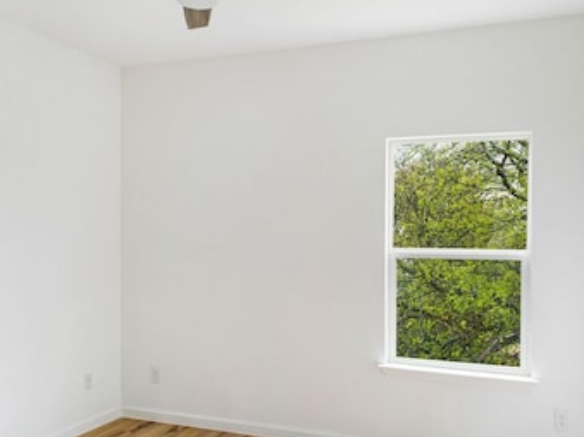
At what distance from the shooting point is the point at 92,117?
3974 mm

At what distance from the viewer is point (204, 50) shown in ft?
12.6

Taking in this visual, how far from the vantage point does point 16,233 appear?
11.1 ft

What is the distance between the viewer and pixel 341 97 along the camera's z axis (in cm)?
363

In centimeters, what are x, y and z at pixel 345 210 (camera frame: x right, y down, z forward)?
(35, -5, 360)

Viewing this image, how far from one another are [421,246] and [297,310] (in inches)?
36.2

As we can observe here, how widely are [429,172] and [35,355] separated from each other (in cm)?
270

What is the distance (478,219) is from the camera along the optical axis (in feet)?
11.1

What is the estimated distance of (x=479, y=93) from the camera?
10.9 feet

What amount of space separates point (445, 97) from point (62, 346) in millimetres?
2913

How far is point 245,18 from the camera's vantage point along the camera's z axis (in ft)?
10.6

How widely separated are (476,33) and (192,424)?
3.20m

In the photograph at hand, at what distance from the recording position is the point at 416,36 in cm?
345

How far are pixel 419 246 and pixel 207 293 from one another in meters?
1.52

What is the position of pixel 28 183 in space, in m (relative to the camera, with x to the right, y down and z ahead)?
(-1.60, -0.21, 3.47)

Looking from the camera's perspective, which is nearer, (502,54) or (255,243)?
(502,54)

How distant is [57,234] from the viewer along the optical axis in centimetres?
369

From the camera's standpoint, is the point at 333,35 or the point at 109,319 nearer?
the point at 333,35

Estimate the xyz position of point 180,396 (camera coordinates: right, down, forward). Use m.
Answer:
(-0.80, 1.28, 4.04)

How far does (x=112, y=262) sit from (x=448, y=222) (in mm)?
2409
